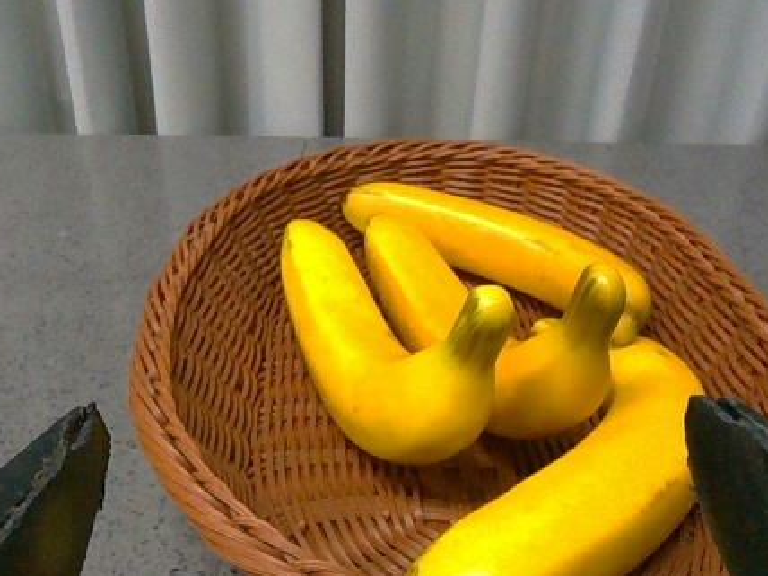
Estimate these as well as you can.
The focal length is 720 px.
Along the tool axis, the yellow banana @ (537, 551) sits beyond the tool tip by six centimetres.
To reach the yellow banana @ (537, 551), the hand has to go right.
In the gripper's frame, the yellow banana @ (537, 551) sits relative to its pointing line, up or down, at eleven centimetres down.
